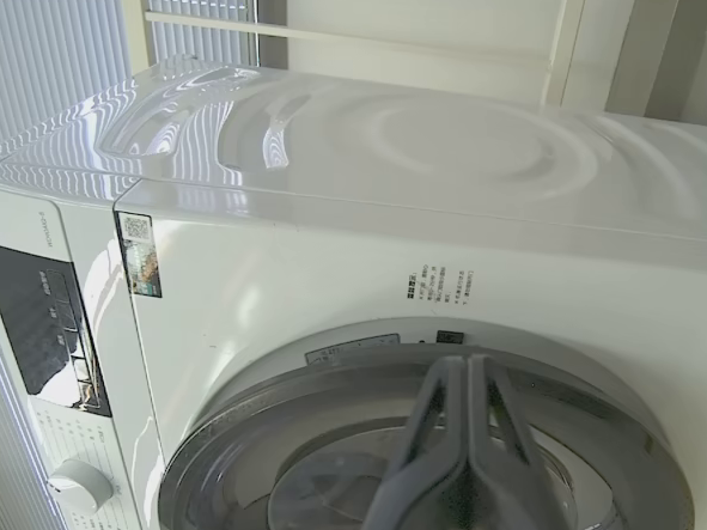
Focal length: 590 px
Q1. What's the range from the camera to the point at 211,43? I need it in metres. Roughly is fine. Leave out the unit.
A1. 1.4

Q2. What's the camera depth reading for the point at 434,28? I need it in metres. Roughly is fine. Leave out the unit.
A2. 1.3

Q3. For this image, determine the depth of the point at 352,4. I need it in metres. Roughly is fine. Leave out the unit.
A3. 1.3

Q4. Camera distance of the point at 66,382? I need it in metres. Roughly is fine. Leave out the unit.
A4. 0.5

